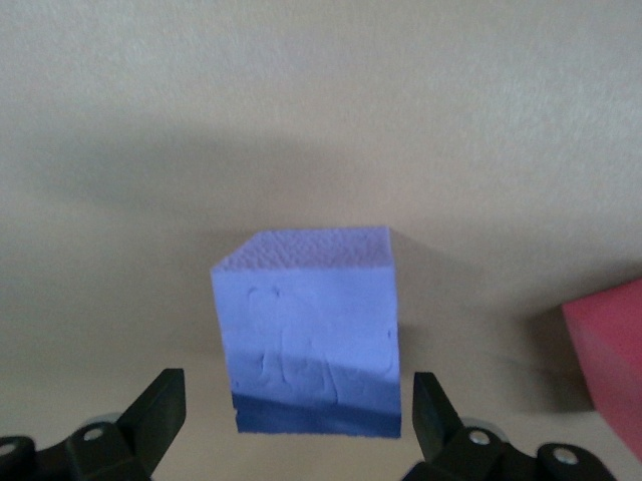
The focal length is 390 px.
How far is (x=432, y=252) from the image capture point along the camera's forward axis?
0.570ft

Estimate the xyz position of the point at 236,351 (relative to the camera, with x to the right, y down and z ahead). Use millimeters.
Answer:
(-30, 36, 130)

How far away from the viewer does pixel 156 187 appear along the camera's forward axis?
181 mm

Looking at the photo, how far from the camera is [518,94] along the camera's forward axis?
15.3 centimetres

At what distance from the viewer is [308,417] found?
13.3cm

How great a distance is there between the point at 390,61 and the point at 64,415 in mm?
258

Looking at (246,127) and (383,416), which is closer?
(383,416)

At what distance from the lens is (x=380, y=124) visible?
0.16 meters

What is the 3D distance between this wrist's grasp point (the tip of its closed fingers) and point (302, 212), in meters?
0.08

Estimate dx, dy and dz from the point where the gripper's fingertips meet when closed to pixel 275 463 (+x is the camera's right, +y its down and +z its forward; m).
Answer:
(-0.017, 0.060, 0.051)

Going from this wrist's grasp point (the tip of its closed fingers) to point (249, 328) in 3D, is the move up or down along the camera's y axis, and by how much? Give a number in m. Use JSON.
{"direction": "up", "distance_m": 0.035}

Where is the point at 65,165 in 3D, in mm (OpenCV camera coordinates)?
(-124, -38, 184)

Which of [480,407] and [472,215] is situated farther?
[480,407]

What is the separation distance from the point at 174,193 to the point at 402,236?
0.11 metres

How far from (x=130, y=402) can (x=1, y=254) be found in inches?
4.10

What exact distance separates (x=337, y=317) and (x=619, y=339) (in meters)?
0.11

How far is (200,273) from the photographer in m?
0.19

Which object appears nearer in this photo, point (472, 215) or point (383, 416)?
point (383, 416)

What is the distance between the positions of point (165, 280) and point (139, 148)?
64mm

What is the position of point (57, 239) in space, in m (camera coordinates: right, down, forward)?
(-0.135, -0.002, 0.195)

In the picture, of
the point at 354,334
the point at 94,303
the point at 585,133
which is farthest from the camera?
the point at 94,303

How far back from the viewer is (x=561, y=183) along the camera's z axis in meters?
0.16

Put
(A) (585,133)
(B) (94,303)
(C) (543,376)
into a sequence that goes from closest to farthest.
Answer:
1. (A) (585,133)
2. (C) (543,376)
3. (B) (94,303)

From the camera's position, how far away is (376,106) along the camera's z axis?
0.527 ft

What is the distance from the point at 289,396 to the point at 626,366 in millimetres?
115

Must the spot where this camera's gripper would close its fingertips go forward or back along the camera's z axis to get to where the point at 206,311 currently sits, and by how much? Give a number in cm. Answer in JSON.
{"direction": "forward", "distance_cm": 3.1}

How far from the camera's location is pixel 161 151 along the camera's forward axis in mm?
177
